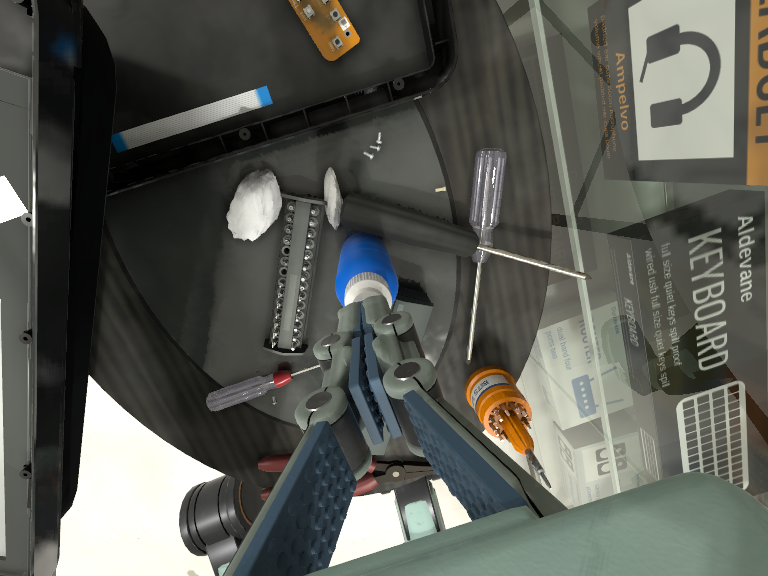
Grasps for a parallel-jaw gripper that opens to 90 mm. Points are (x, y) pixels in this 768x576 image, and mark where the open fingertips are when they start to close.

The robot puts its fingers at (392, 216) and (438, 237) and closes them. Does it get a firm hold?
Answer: No

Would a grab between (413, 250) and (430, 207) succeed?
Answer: Yes

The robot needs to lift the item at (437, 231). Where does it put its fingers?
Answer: [[368, 244], [391, 189]]

